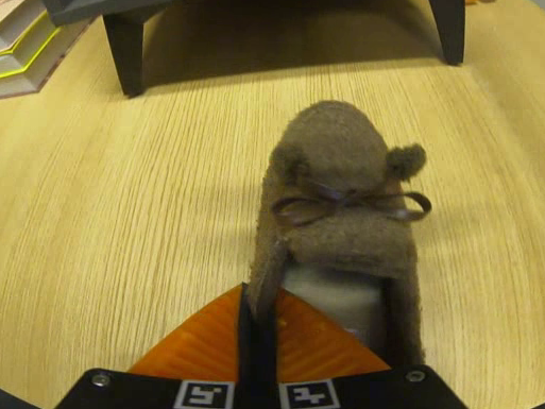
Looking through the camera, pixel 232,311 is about 13.1 cm away.
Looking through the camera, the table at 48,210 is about 25.5 cm away.
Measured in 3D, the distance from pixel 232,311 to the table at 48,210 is 21.7 cm.
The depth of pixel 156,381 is 7.6 cm.
